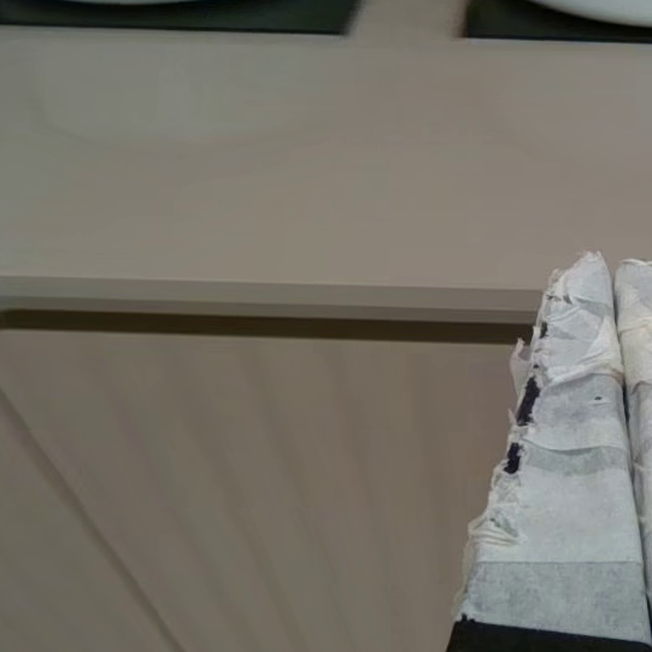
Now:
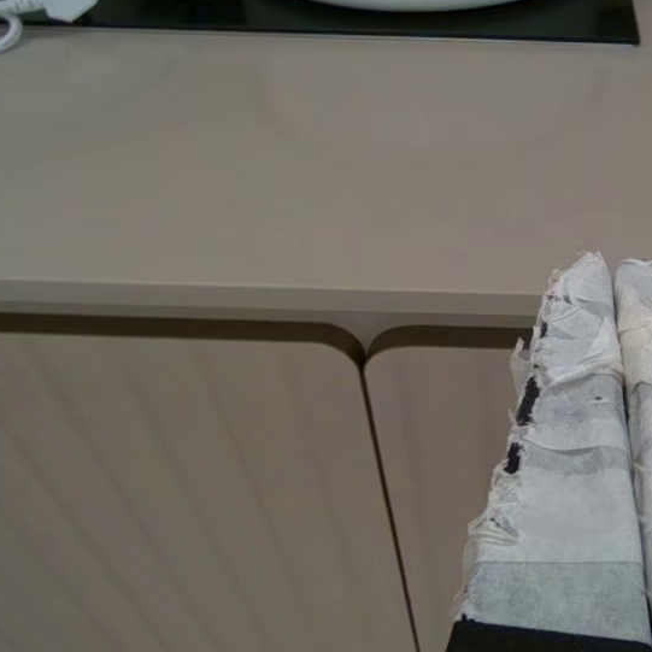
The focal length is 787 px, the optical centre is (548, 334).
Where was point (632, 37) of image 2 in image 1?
[340, 28]
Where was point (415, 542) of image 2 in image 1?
[109, 527]
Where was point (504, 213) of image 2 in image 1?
[119, 199]
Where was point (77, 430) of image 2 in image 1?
out of view
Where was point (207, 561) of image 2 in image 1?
out of view
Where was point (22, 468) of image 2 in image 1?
out of view
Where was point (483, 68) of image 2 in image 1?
[181, 59]
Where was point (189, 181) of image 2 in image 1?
out of view
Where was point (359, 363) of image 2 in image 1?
out of view
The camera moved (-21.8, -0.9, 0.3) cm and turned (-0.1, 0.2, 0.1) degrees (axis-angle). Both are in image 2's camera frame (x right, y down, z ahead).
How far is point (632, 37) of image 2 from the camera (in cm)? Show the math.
In image 1: (340, 28)
Lens distortion: small
Corrected for the turn = (340, 28) rotated by (0.1, -0.2, -0.1) degrees = (336, 26)
Parallax in x = 336 − 632 = -296 px
Pixels from centre = 336 − 548 = -212 px
Depth = (focal length × move right − pixels from centre × move ahead) / parallax = (787 × (-21.8) − (-212) × 0.3) / (-296) = (-17156.6 − (-63.6)) / (-296) = -17093 / (-296) = 57.7 cm
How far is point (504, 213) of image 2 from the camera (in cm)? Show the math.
In image 1: (119, 199)
Lens distortion: small
Corrected for the turn = (119, 199) rotated by (0.1, -0.2, -0.1) degrees = (115, 198)
Parallax in x = 115 − 504 = -389 px
Pixels from centre = 115 − 548 = -433 px
Depth = (focal length × move right − pixels from centre × move ahead) / parallax = (787 × (-21.8) − (-433) × 0.3) / (-389) = (-17156.6 − (-129.9)) / (-389) = -17026.7 / (-389) = 43.8 cm
